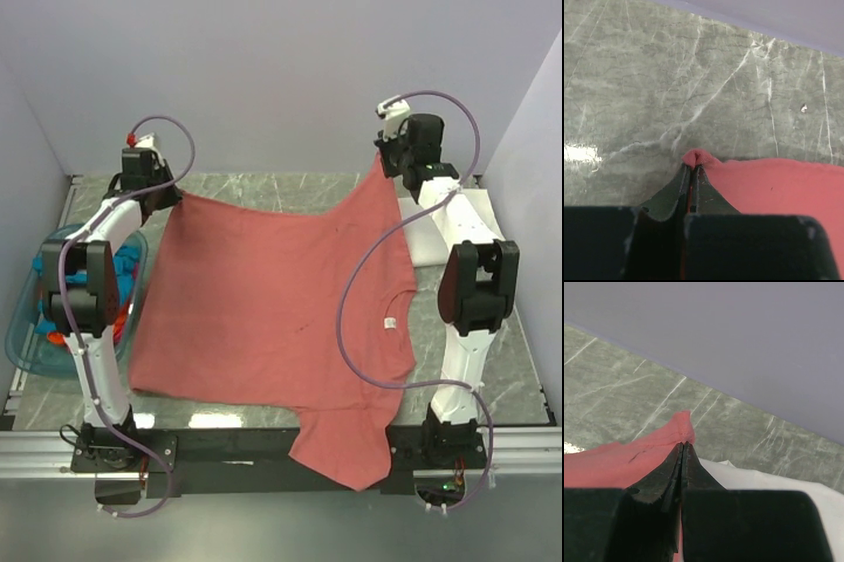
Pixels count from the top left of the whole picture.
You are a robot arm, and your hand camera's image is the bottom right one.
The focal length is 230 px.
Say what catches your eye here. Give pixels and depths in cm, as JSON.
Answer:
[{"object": "folded white t-shirt", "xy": [781, 483], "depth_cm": 34.7}]

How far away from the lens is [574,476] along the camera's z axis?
285mm

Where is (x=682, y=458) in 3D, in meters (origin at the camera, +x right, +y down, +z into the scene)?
(-0.011, 0.018, 0.115)

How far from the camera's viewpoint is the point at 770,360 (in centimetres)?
27.5

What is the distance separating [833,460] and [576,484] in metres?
0.41

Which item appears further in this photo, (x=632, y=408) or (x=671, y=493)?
(x=632, y=408)

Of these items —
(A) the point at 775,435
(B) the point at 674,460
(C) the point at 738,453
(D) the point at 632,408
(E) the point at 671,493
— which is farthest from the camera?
(A) the point at 775,435

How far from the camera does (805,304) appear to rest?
194mm

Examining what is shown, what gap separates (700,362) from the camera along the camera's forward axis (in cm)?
33.0

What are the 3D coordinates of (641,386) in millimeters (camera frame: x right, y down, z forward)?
(-95, -55, 346)

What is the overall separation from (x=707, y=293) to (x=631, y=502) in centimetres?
22.3

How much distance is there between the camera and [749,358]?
0.28 meters

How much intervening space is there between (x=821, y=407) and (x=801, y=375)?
7.7 centimetres

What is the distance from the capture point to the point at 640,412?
0.34 m

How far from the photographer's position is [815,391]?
0.992ft

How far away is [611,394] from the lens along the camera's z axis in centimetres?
33.1

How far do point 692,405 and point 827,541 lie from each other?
0.33m
